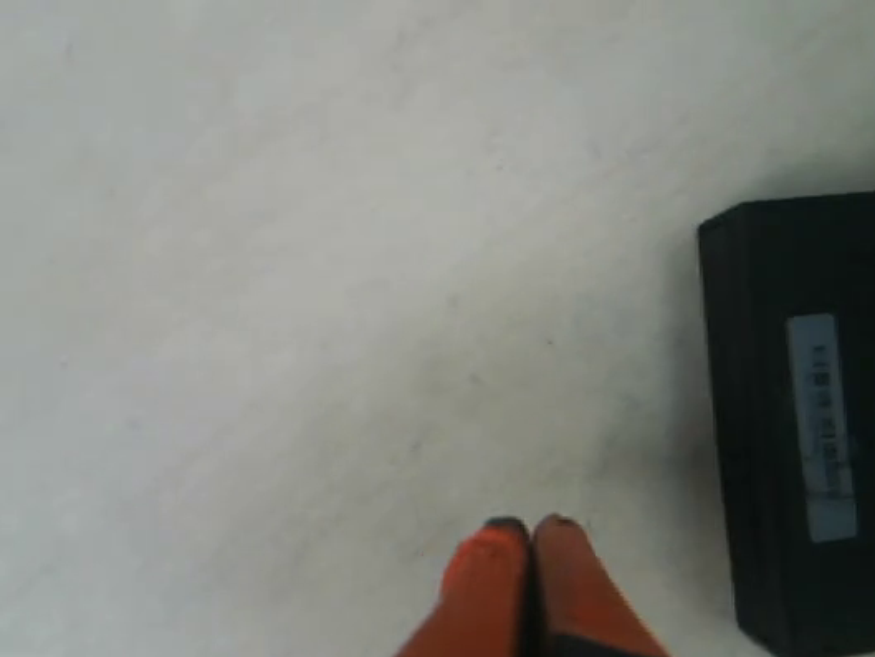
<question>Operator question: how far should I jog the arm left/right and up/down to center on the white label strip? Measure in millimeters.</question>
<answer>50 mm right and 12 mm up</answer>
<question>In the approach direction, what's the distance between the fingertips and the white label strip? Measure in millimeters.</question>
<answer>27 mm</answer>
